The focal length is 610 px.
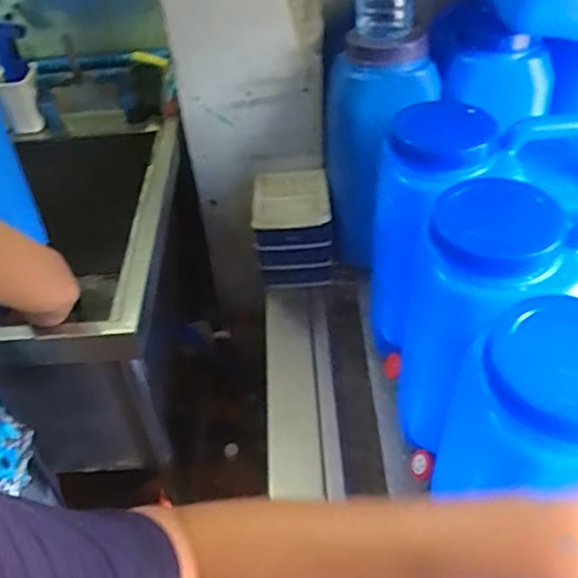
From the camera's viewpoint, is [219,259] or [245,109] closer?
[245,109]

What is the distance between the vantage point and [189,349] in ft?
4.419

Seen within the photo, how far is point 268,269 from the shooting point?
1.117 m

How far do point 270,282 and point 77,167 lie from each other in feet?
1.585

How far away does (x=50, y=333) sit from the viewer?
30.39 inches

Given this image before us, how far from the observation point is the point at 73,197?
1288 millimetres

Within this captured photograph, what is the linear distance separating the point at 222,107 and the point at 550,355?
755 mm

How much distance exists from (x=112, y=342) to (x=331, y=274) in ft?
1.601

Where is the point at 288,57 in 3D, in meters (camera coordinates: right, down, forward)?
(-0.002, -0.386, 1.005)

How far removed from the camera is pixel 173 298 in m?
1.303

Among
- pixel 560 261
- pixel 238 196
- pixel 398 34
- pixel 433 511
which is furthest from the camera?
pixel 238 196

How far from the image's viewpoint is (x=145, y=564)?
1.068 feet

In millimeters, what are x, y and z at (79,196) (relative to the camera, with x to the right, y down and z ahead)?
(-452, -200, 1289)

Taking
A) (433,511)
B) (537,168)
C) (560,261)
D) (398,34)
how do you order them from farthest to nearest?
(398,34)
(537,168)
(560,261)
(433,511)

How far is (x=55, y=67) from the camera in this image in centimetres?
118.8

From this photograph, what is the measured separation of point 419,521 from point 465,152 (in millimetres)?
455

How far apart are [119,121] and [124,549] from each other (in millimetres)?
1040

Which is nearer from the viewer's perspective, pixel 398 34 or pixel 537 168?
pixel 537 168

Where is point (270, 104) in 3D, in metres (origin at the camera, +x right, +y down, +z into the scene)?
(-0.034, -0.323, 1.058)

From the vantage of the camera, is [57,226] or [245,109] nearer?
[245,109]

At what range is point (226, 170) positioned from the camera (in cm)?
115.1

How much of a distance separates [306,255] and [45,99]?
0.587m

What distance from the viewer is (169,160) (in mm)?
1116
